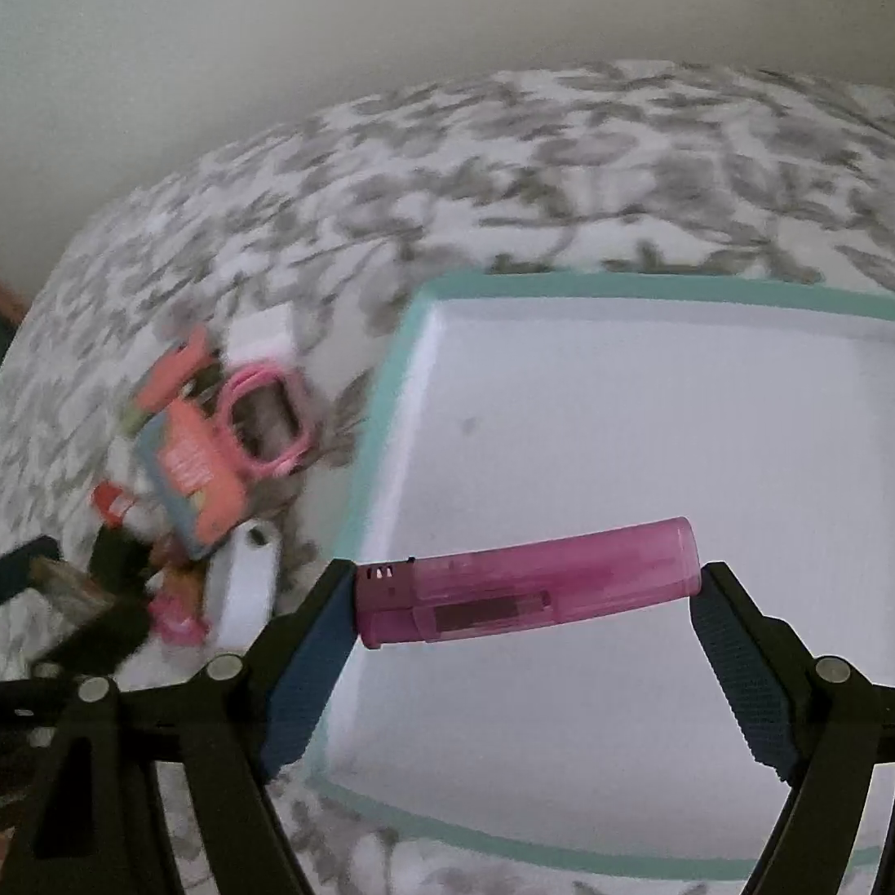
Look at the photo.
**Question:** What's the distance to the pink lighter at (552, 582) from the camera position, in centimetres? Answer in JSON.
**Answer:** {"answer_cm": 10.7}

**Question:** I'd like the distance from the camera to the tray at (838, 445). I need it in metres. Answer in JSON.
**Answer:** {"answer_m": 0.186}

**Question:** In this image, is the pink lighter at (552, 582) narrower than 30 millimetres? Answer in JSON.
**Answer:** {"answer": true}

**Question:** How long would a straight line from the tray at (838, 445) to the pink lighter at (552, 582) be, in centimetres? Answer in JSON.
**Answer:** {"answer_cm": 15.3}

